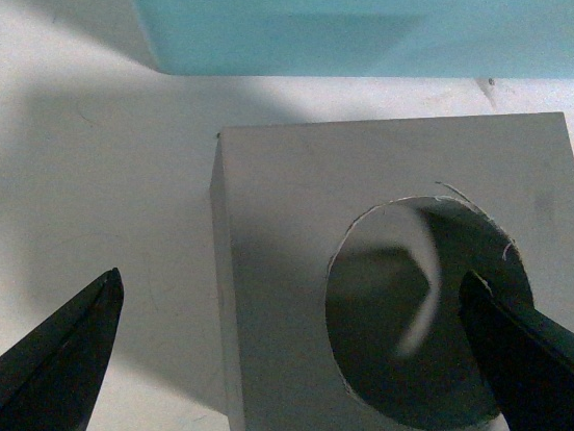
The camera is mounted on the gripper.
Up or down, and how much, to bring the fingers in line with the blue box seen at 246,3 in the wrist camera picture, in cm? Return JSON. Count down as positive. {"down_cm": -6}
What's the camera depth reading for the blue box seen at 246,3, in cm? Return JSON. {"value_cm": 12}
